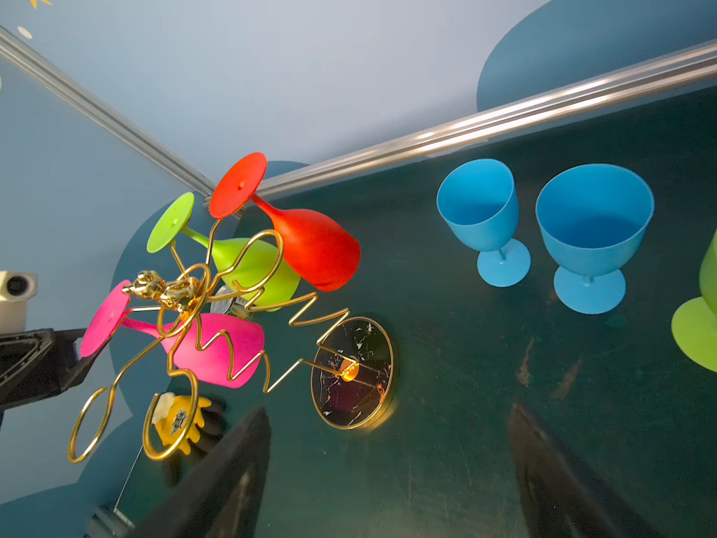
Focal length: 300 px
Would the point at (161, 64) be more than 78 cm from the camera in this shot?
no
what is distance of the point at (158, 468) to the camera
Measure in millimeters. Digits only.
682
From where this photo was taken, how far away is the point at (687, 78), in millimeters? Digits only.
337
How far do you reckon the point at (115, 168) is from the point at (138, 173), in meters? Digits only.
0.045
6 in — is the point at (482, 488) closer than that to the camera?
no
